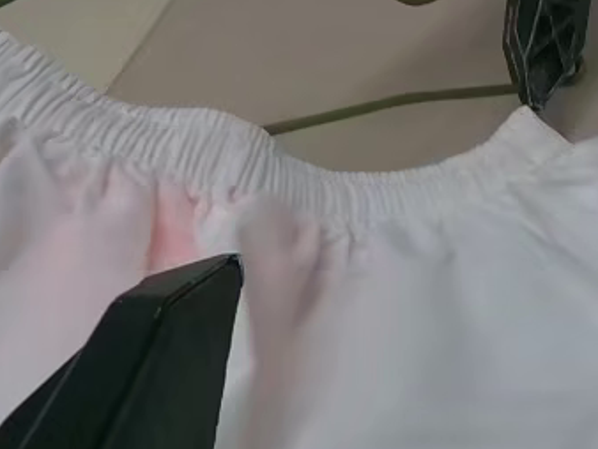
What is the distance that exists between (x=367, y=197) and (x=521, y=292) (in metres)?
0.074

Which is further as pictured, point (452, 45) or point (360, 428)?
point (452, 45)

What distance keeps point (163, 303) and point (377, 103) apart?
285 mm

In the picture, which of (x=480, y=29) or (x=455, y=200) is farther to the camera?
(x=480, y=29)

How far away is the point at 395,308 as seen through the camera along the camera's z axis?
0.228 meters

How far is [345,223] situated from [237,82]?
0.187 metres

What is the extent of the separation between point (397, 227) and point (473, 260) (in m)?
0.034

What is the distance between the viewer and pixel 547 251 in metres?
0.227

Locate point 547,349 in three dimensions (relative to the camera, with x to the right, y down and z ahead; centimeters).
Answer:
(7.5, 3.8, 20.1)

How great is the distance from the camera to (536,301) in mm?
215

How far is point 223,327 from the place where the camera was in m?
0.099

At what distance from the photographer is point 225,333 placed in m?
0.100

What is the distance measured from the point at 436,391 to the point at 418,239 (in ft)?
0.212

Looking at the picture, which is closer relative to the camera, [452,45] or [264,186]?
[264,186]

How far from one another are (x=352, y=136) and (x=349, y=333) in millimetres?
139

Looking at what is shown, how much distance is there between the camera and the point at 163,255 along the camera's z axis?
239mm

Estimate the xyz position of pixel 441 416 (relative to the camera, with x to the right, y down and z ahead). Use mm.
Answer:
(41, 55, 195)

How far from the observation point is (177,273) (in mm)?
95

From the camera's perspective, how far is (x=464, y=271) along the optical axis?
0.232m

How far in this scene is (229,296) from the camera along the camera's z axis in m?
0.101

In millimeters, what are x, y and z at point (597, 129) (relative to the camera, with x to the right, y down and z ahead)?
(127, -41, 283)
